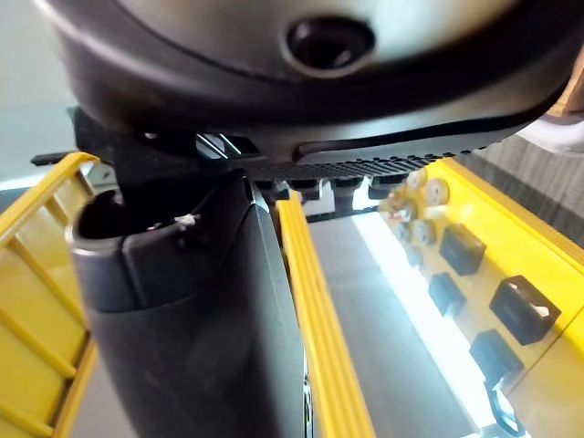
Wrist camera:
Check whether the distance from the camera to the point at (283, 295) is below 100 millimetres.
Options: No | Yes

Yes

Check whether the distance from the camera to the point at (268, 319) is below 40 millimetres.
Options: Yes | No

No

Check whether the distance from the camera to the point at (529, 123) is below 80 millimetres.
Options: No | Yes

Yes

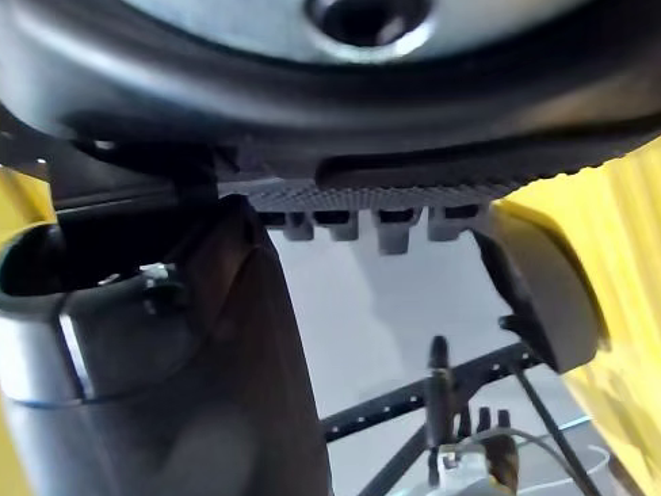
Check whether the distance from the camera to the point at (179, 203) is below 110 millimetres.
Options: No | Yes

Yes

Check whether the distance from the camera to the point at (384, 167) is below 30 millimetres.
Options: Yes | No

No

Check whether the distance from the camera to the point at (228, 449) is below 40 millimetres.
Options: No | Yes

No

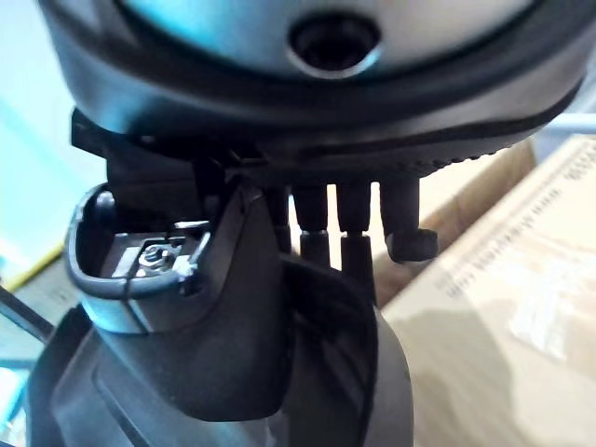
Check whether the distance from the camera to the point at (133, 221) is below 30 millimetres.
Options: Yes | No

No

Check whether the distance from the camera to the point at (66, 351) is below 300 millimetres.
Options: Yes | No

Yes

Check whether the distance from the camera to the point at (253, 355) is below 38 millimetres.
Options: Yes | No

No

